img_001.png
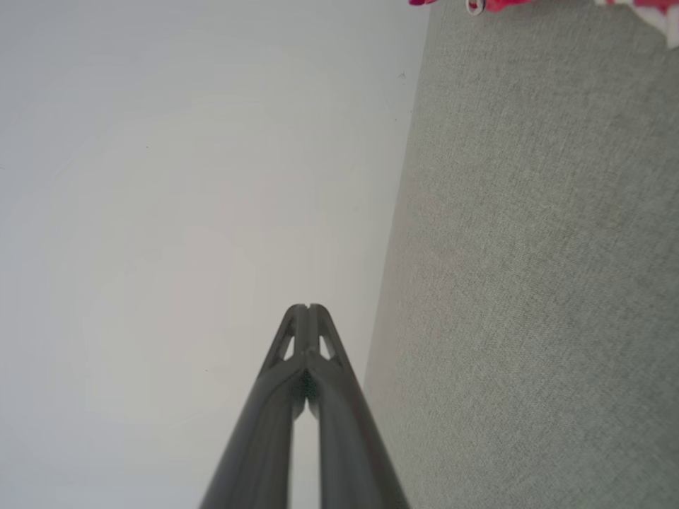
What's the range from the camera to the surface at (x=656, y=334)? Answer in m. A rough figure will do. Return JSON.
{"answer_m": 0.12}

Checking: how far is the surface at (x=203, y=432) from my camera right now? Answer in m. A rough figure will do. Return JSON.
{"answer_m": 0.71}

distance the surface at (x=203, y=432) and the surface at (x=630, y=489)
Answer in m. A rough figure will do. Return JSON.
{"answer_m": 0.76}

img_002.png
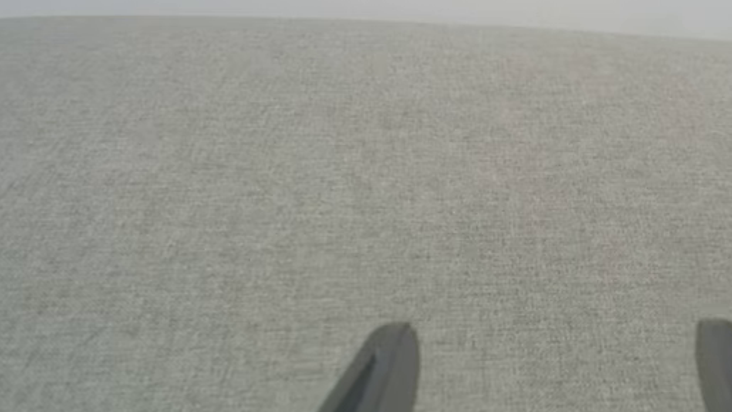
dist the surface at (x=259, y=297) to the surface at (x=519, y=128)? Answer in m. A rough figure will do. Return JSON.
{"answer_m": 0.12}

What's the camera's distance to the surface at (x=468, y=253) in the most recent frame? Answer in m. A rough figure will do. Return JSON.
{"answer_m": 0.21}

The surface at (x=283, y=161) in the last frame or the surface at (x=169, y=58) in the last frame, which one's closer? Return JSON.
{"answer": "surface at (x=283, y=161) in the last frame"}

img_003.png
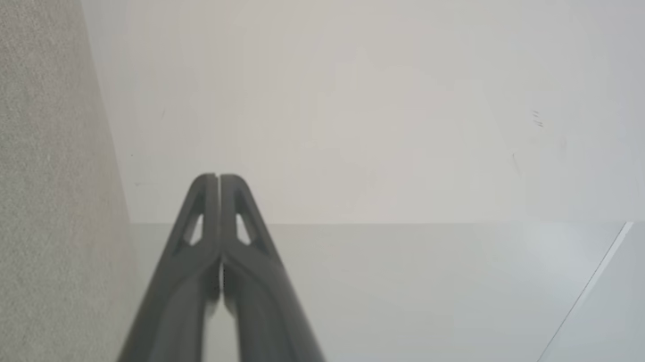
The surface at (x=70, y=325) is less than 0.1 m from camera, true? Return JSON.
{"answer": false}

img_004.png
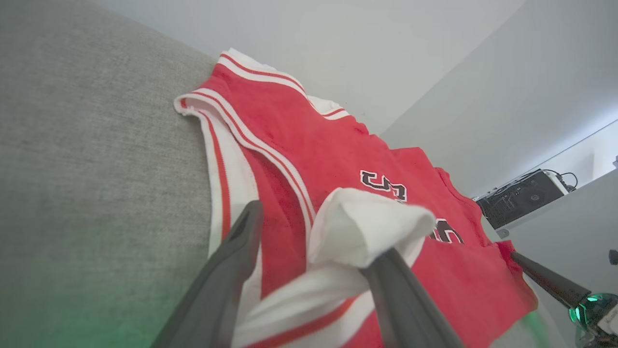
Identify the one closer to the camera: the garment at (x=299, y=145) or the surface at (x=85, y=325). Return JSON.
{"answer": "surface at (x=85, y=325)"}

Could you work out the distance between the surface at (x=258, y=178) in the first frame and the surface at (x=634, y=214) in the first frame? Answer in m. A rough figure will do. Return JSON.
{"answer_m": 0.46}

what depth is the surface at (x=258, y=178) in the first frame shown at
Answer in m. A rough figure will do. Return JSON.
{"answer_m": 0.52}

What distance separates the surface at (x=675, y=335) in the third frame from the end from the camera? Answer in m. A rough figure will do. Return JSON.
{"answer_m": 0.17}

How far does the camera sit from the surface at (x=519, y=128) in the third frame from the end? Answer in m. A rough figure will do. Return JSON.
{"answer_m": 0.26}

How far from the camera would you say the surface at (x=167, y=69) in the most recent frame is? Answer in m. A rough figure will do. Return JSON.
{"answer_m": 0.15}

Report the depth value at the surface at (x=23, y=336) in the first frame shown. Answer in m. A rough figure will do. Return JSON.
{"answer_m": 0.53}

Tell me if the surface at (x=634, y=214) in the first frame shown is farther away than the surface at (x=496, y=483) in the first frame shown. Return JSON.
{"answer": false}

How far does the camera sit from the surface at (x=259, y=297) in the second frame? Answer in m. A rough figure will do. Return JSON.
{"answer_m": 0.21}

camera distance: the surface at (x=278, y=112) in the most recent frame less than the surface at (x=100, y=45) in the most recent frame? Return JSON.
{"answer": false}

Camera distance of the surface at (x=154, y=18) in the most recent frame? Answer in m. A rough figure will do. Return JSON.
{"answer_m": 0.33}

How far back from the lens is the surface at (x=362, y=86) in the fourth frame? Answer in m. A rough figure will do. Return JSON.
{"answer_m": 0.54}

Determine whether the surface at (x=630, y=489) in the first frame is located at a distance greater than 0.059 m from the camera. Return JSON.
{"answer": true}

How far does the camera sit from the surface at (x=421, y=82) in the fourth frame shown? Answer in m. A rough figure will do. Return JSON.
{"answer_m": 0.57}

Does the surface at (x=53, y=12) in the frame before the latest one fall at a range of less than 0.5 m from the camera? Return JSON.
{"answer": true}

